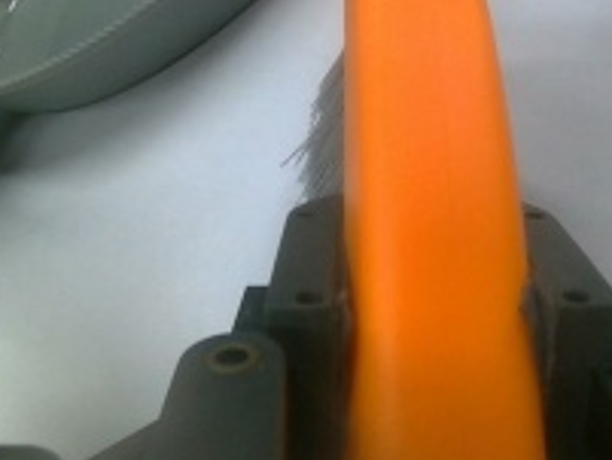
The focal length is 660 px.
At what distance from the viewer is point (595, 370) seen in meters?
0.072

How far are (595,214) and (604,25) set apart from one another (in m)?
0.052

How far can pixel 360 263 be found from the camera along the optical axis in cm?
8.1

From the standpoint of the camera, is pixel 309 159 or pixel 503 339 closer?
pixel 503 339

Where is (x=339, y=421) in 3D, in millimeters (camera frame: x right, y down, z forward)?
(4, 22, 78)

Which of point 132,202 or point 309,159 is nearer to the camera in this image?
point 309,159

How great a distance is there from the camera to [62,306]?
19.4 centimetres

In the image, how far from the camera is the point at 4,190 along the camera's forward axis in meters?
0.239

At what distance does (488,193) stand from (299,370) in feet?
0.102

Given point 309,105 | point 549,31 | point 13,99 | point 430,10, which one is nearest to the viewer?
point 430,10

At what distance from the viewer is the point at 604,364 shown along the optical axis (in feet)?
0.236

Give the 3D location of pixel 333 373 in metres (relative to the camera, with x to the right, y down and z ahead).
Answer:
(0.003, 0.016, 0.076)

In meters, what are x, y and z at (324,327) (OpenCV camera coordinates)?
(0.002, 0.011, 0.075)

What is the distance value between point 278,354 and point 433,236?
23mm

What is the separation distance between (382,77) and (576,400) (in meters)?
0.046

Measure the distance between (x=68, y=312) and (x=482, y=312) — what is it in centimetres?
14.5

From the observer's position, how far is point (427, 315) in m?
0.076

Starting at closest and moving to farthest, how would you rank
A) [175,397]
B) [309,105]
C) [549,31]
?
[175,397] < [549,31] < [309,105]

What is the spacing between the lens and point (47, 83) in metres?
0.208

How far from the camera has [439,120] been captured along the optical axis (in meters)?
0.083

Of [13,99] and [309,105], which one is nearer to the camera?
[309,105]

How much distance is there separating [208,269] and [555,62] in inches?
3.96

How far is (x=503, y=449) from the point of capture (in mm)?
69
